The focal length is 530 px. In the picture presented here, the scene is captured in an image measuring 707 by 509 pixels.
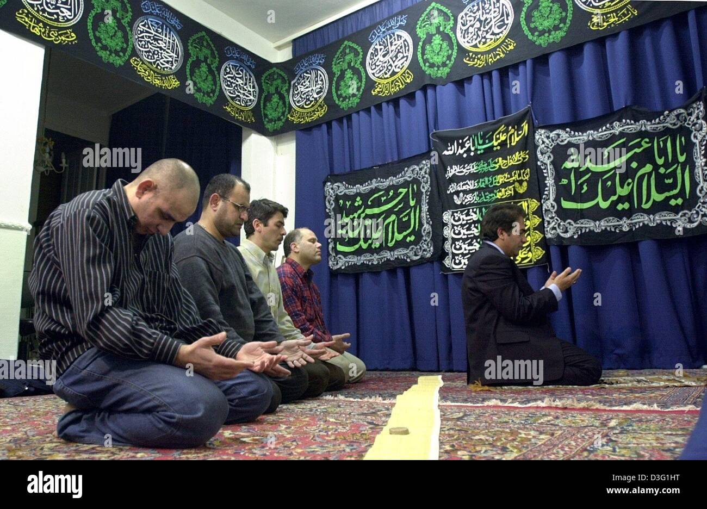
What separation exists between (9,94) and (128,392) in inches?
115

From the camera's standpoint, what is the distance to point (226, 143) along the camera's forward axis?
580cm

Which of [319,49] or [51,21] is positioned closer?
[51,21]

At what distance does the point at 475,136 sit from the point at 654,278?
1686 mm

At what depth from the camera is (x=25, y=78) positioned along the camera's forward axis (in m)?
3.53

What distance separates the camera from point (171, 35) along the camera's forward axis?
4648 millimetres

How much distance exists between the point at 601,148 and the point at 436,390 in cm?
209

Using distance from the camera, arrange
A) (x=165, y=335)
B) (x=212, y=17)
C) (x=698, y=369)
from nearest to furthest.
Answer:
(x=165, y=335)
(x=698, y=369)
(x=212, y=17)

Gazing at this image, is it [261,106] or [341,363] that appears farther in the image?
[261,106]

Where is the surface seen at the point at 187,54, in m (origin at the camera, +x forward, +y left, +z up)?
(4.79, 1.51, 1.82)

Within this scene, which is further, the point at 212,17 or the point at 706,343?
the point at 212,17

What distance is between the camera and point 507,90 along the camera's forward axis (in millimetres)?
4234

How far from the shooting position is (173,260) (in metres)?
1.87

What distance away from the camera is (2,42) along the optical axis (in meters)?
3.47

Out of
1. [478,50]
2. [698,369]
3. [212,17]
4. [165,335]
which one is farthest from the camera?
[212,17]

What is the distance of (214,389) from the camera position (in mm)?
1513

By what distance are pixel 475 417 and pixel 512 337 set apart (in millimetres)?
1022

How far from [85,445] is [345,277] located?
354 cm

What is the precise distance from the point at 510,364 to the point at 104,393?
2.05m

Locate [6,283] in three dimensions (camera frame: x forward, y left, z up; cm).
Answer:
(322, 212, -17)

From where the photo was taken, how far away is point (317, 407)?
92.1 inches

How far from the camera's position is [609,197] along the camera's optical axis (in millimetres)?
3576

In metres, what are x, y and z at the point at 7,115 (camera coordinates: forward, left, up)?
(3.39, 2.23, 0.90)
